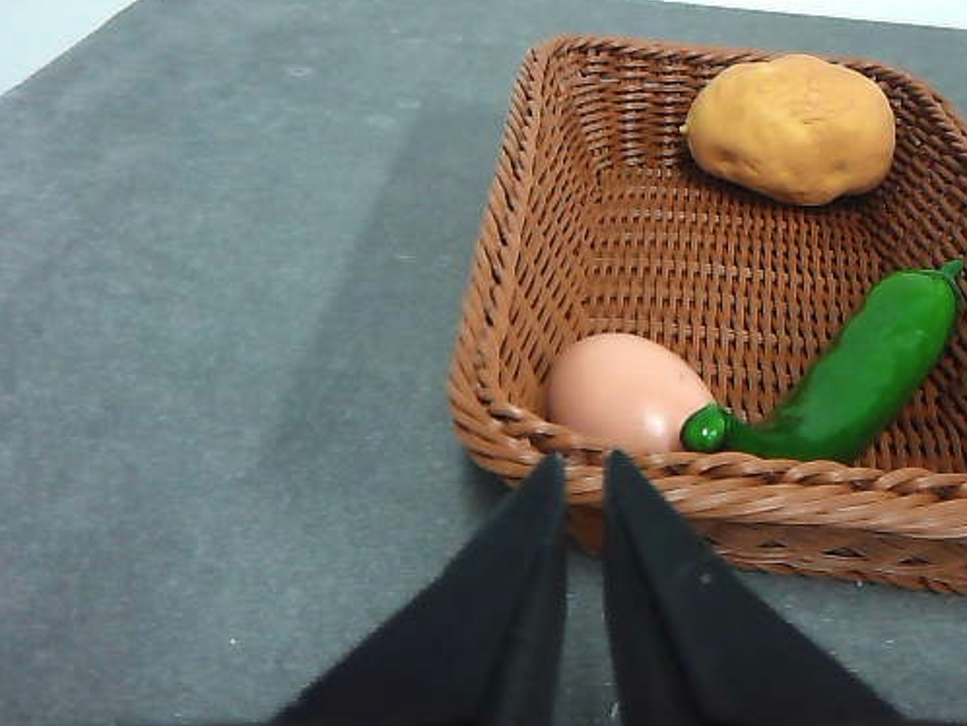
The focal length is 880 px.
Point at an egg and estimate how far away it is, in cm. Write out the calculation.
Position in the image: (616, 387)
Edges: (556, 363), (687, 415)
Size in the image = √((687 - 556)² + (415 - 363)²) = 141 px
Real size ≈ 4.2 cm
Distance = focal length × real size / size in the image = 880 × 4.2 / 141 = 26.2 cm
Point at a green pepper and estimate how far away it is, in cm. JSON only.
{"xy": [888, 348], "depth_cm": 28.8}
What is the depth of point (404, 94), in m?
0.515
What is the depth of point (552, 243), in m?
0.322
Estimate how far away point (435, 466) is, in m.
0.275
